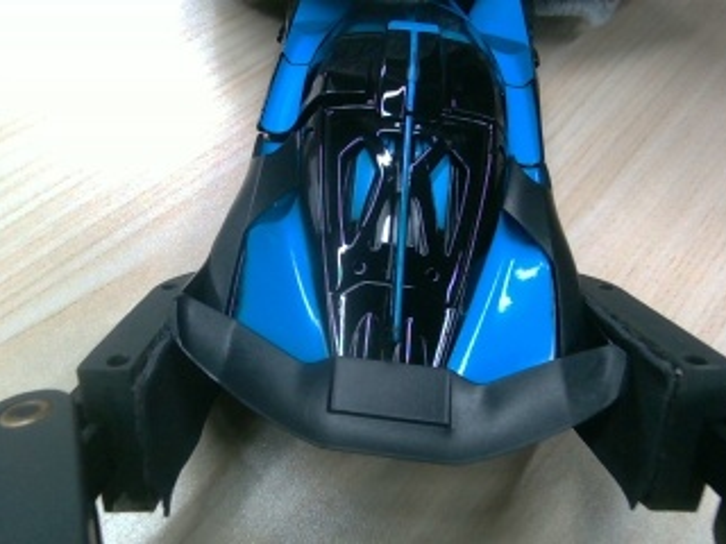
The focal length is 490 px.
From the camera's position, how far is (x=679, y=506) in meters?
0.068

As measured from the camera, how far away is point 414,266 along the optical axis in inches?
2.96

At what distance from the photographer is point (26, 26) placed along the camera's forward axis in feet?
0.519

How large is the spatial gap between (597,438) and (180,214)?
0.103 meters

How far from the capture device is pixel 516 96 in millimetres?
103

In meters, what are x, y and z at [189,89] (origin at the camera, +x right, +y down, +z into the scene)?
(-0.053, -0.056, 0.147)

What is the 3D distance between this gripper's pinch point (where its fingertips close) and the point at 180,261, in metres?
0.048

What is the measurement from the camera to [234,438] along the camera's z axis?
0.097 m

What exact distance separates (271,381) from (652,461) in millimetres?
51

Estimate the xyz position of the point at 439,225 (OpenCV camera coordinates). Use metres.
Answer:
(0.012, -0.007, 0.079)

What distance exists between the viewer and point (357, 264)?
75mm

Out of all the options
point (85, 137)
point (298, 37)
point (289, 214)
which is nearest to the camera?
point (289, 214)

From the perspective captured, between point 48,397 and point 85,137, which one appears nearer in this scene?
point 48,397

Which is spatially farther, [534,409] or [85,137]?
[85,137]

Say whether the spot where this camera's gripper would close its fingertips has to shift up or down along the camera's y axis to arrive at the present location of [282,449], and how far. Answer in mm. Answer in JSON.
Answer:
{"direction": "down", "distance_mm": 28}

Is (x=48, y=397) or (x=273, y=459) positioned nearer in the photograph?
(x=48, y=397)

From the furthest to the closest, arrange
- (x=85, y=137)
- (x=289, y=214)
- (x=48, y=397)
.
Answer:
(x=85, y=137) > (x=289, y=214) > (x=48, y=397)

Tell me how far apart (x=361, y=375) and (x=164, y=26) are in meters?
0.153

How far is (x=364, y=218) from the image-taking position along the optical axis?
7.8cm

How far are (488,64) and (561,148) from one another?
5.4cm

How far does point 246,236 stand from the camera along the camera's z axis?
7.8cm

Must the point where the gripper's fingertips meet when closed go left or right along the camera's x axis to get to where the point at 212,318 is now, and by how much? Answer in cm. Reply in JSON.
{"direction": "left", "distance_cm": 2.4}

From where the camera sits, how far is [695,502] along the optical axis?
68mm

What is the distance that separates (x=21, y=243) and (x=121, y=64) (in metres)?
0.069

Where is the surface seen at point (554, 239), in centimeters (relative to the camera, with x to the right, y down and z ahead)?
(3.1, -0.5, 8.1)

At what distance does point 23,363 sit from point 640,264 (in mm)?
145

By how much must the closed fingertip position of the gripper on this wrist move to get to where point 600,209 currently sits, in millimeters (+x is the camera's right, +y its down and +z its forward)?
(59, -24, 19)
